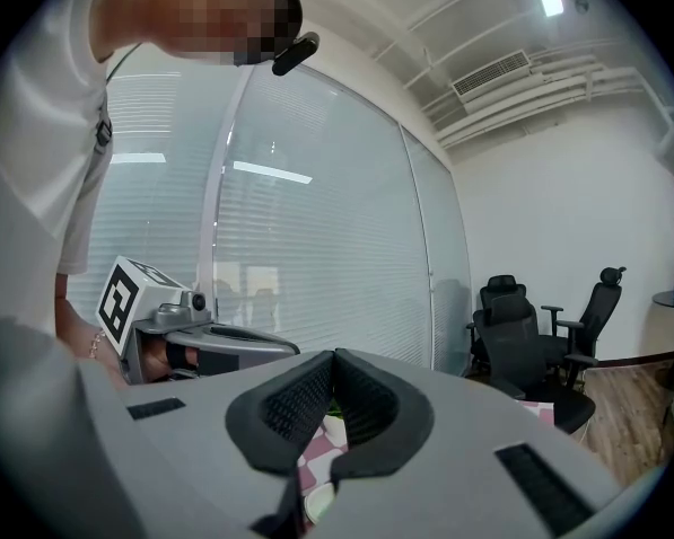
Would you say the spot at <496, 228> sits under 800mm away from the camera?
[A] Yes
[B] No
[B]
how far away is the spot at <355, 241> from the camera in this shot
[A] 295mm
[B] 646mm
[B]
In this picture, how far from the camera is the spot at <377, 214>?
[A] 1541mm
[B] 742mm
[B]
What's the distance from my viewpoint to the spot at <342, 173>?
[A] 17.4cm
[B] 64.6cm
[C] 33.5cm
[B]
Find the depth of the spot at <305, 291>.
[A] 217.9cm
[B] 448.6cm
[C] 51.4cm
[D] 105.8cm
[C]
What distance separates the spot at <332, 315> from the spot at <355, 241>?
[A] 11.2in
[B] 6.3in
[A]
